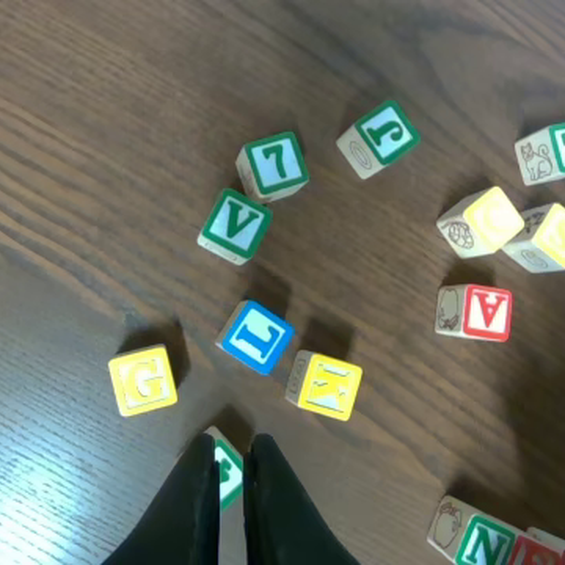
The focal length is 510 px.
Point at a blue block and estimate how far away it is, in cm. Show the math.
Location: (256, 339)
Edges: (233, 321), (282, 353)
Size in the image = √((282 - 233)² + (353 - 321)²) = 59 px
True size ≈ 3.1 cm
Distance = focal length · true size / size in the image = 510 · 3.1 / 59 = 26.8 cm
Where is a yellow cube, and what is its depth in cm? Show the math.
Location: (140, 368)
Edges: (135, 352), (150, 410)
Size in the image = √((150 - 135)² + (410 - 352)²) = 60 px
True size ≈ 3.0 cm
Distance = focal length · true size / size in the image = 510 · 3.0 / 60 = 25.5 cm
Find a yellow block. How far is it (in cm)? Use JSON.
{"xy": [562, 234], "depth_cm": 29.8}
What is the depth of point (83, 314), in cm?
28.9
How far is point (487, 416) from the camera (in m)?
0.32
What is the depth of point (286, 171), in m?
0.28
